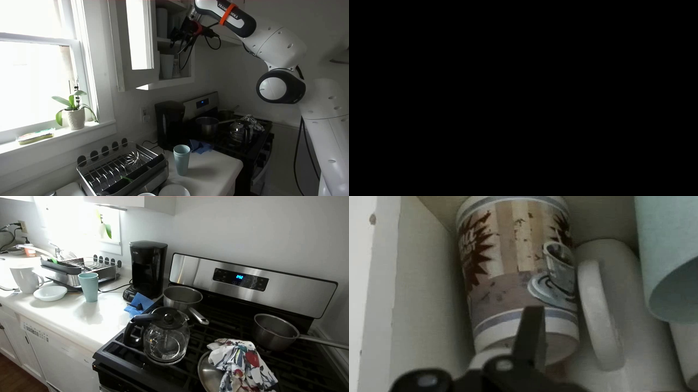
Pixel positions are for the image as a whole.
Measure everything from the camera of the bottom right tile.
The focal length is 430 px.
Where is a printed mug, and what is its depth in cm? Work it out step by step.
Location: (518, 264)
Edges: (463, 280), (574, 269)
Apparent size = sqrt((574 - 463)^2 + (280 - 269)^2) = 112 px
Actual size ≈ 7.5 cm
Depth = focal length * actual size / apparent size = 430 * 7.5 / 112 = 28.8 cm
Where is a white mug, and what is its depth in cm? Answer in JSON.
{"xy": [630, 322], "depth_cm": 31.3}
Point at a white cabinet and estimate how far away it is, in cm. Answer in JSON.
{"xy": [349, 206], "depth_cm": 22.3}
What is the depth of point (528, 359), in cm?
12.2
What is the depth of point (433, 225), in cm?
31.4
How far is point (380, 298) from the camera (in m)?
0.202
